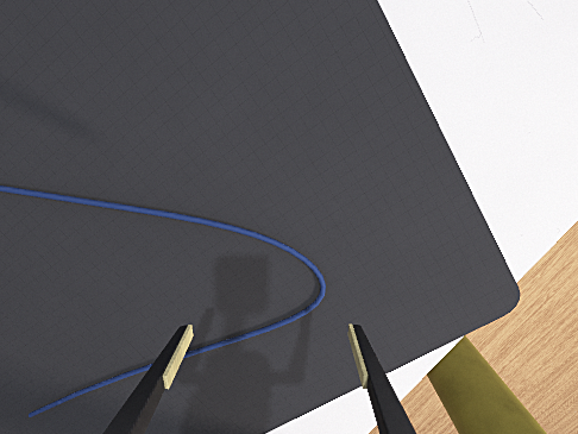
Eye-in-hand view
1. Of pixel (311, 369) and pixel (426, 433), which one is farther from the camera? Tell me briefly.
That would be pixel (426, 433).
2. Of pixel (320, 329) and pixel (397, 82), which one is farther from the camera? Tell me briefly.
That would be pixel (320, 329).
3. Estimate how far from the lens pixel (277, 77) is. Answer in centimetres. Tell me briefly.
Its depth is about 20.1 cm.
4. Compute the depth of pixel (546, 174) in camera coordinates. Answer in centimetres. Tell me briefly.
The depth is 21.9 cm.
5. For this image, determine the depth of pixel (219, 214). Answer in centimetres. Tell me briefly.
It's 22.5 cm away.
